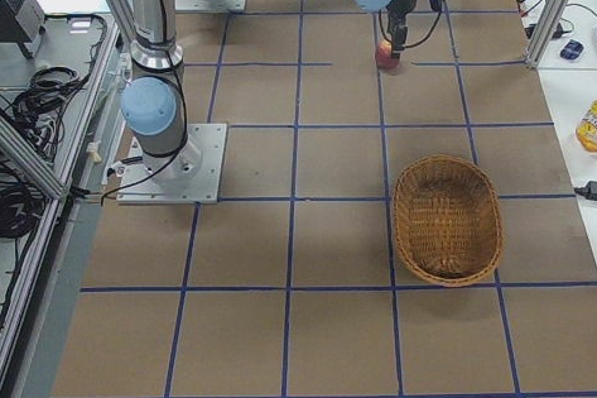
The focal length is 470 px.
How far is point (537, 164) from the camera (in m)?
1.23
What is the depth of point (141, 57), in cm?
106.9
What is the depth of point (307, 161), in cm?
123.5
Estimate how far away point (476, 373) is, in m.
0.96
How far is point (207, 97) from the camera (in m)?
1.35
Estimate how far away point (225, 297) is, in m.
1.05
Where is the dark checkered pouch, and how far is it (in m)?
(572, 49), 1.520 m
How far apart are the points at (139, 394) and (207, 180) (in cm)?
52.5
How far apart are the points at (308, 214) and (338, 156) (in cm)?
19.7
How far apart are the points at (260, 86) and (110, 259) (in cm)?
64.1
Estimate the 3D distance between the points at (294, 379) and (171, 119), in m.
0.63
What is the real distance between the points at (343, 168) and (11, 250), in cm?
147.2
